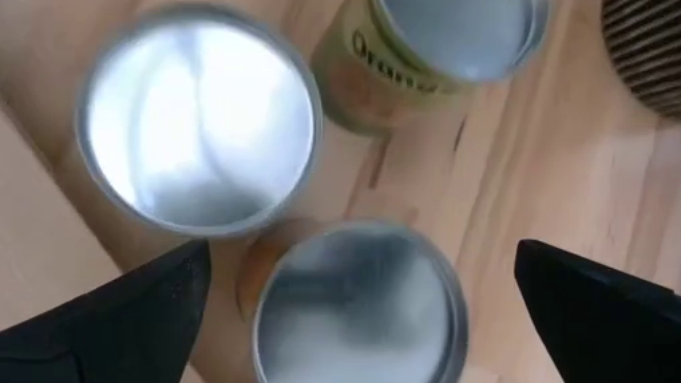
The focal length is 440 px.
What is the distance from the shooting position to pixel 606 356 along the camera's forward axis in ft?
0.27

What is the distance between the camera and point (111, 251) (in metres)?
0.20

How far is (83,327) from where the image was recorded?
0.06m

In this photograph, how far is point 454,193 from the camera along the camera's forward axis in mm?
245

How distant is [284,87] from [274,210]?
3.7cm

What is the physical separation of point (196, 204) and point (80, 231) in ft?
0.22

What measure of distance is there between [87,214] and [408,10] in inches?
6.53

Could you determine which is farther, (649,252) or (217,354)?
(649,252)

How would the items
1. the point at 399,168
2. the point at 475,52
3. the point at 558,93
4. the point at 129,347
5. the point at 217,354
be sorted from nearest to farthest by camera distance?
the point at 129,347 < the point at 475,52 < the point at 217,354 < the point at 399,168 < the point at 558,93

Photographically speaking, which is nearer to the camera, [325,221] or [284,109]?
[284,109]

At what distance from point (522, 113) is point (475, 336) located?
0.436 ft

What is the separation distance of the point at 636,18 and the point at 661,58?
0.03 metres

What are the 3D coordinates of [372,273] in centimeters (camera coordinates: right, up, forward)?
(1.0, -2.6, 13.7)

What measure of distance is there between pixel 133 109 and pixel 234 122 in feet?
0.09

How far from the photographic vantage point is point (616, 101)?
27.7cm

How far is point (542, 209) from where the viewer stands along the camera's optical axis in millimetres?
259

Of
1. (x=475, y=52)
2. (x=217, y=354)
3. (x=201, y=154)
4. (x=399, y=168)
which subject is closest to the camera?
(x=201, y=154)

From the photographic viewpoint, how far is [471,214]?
0.25 m

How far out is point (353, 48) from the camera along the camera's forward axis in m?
0.17

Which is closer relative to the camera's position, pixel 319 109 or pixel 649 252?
pixel 319 109

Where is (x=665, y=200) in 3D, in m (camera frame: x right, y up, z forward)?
(0.210, -0.006, 0.283)

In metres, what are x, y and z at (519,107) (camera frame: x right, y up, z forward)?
(0.107, 0.050, 0.258)

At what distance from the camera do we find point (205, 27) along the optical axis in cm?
12.3
